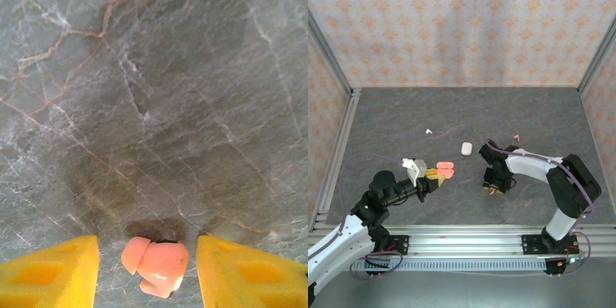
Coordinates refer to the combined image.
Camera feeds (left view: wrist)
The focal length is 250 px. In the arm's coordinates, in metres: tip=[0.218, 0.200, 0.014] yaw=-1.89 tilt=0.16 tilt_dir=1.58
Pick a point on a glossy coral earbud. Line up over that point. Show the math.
Glossy coral earbud: at (156, 265)
Going straight down, the gripper lands at: (148, 246)
Offset right in the picture ≈ 0.004 m
Offset up in the picture ≈ 0.000 m
Picture right, in the arm's axes = (cos(yaw), sin(yaw)) = (cos(-1.89), sin(-1.89)) = (-0.314, -0.949)
Picture up, in the arm's axes = (-sin(yaw), cos(yaw)) = (0.949, -0.314)
Move = offset right × picture right + offset up × picture up = 0.004 × (-0.314, -0.949) + 0.000 × (0.949, -0.314) = (-0.001, -0.004) m
Target = tip + move = (0.218, 0.200) + (-0.001, -0.004) = (0.217, 0.196) m
Distance to move = √((-0.001)² + (-0.004)²) = 0.004 m
Lined up before the move (within 0.02 m)? 0.004 < 0.02, so yes
